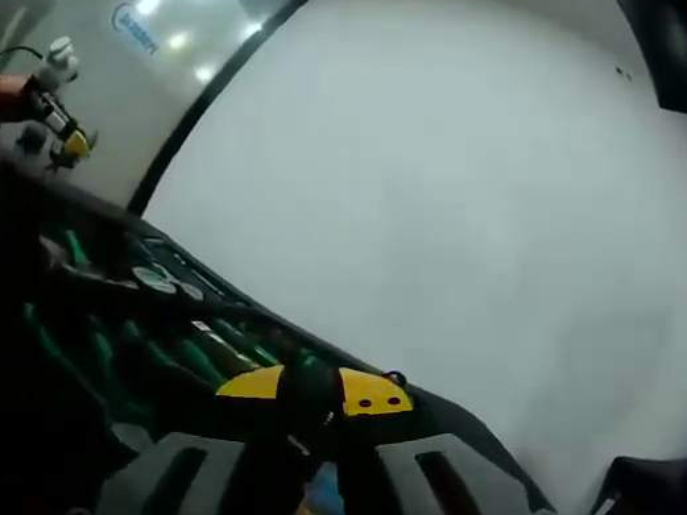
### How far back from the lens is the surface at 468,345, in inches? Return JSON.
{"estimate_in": 22.3}

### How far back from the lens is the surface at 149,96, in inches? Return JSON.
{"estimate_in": 26.6}

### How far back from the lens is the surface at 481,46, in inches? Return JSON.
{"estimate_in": 28.2}

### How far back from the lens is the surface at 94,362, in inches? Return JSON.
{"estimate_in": 3.5}

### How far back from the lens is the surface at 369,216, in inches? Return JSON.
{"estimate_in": 26.6}

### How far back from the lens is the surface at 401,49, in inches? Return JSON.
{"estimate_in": 30.5}

